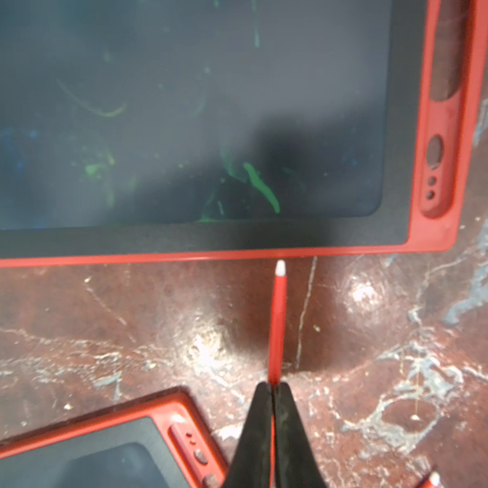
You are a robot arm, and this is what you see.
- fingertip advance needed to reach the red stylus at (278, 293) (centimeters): 1.5
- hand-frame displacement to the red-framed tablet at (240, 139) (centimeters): left: 1.0; up: 7.6; forward: 2.3
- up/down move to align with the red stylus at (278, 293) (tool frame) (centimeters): up: 3.0
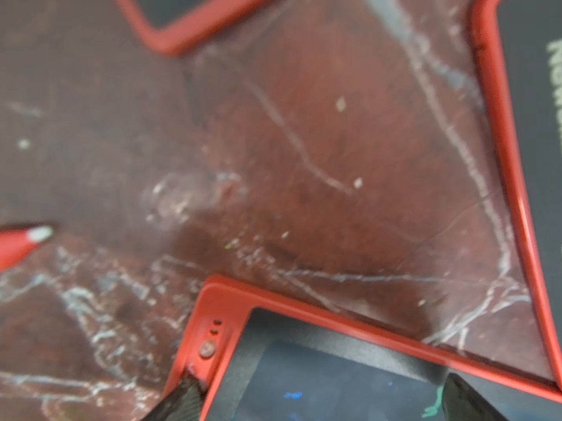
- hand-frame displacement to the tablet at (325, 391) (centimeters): right: 0.2; down: 0.2; back: 0.1
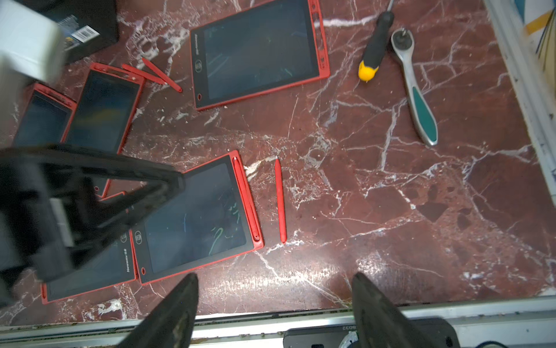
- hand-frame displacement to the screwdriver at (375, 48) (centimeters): right: 13.1; up: 10.8; forward: 23.3
